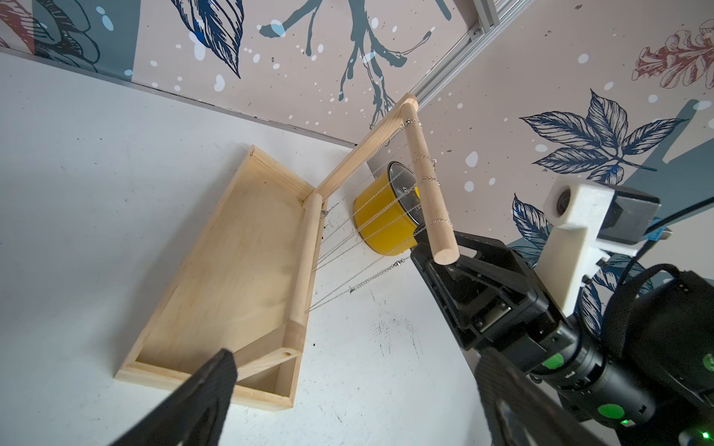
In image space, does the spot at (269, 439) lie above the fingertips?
nope
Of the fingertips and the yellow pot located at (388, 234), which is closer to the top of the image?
the yellow pot located at (388, 234)
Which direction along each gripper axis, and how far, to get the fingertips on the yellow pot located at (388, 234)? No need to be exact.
right by 7 cm / down by 17 cm / forward by 37 cm
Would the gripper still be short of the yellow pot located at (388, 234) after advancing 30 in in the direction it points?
nope
